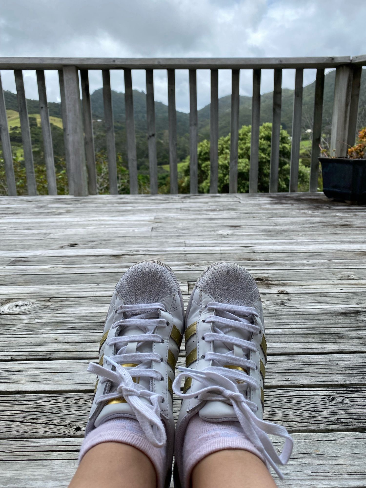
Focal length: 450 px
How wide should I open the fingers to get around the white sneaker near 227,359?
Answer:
9.9 centimeters
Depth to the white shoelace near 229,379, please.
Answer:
48.7 centimeters
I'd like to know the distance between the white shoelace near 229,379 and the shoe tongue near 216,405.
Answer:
3.6 centimeters
